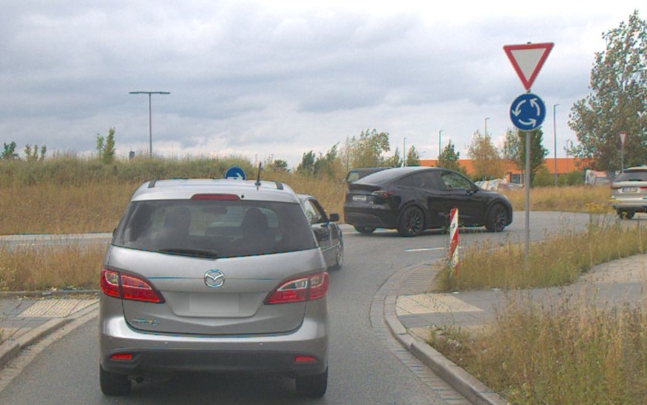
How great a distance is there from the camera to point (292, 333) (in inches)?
288

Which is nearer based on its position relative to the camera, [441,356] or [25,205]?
[441,356]

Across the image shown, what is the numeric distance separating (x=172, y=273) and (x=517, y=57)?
11516mm

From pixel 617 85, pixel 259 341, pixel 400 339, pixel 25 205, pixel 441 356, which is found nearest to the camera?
pixel 259 341

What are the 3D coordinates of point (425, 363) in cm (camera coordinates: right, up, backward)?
(91, -138, -952)

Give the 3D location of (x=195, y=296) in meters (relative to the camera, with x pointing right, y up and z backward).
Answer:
(-0.93, -0.65, -7.51)

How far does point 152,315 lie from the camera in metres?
7.21

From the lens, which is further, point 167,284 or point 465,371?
point 465,371

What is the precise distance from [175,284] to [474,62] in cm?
1139

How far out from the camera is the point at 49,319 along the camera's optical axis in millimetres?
11739

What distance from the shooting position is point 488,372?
839 cm

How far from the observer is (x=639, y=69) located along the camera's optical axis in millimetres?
66976

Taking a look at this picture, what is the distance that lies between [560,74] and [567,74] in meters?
0.12

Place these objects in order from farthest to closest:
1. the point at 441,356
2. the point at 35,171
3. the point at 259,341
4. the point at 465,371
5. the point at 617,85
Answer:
the point at 617,85, the point at 35,171, the point at 441,356, the point at 465,371, the point at 259,341

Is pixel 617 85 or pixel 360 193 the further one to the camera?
pixel 617 85

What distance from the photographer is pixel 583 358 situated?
7242mm

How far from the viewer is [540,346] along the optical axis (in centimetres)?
802

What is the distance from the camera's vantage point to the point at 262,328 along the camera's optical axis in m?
7.26

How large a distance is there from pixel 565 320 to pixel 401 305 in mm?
5194

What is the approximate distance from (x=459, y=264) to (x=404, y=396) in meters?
7.52

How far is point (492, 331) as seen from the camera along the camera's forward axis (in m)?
9.91

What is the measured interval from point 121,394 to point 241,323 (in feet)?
3.18

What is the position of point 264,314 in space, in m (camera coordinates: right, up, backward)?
(-0.42, -0.75, -7.30)
